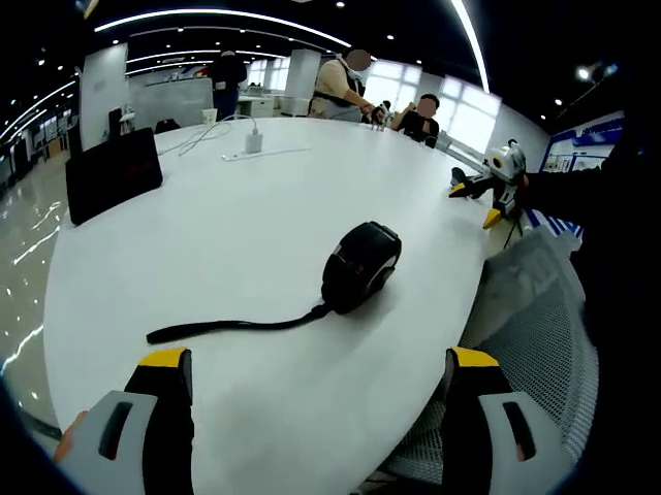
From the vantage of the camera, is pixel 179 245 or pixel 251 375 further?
pixel 179 245

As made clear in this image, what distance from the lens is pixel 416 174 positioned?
0.700 metres

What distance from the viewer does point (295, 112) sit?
439.6 cm

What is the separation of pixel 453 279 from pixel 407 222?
152 mm

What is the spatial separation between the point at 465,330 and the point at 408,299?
0.103 meters

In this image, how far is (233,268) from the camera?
9.39 inches

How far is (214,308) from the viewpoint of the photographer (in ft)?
0.639

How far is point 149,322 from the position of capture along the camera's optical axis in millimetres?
160

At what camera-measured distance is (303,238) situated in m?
0.305

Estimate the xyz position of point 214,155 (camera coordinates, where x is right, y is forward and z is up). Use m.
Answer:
(-0.299, 0.495, 0.259)

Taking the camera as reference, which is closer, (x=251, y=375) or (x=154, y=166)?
(x=251, y=375)

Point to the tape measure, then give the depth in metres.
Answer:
(362, 264), 0.181 metres

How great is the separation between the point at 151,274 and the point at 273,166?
37.4cm

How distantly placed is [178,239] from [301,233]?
0.178 meters

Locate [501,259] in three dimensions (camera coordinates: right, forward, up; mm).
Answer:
(352, 332, -17)

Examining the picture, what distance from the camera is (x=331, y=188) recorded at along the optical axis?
448 mm

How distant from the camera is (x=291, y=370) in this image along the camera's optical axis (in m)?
0.168
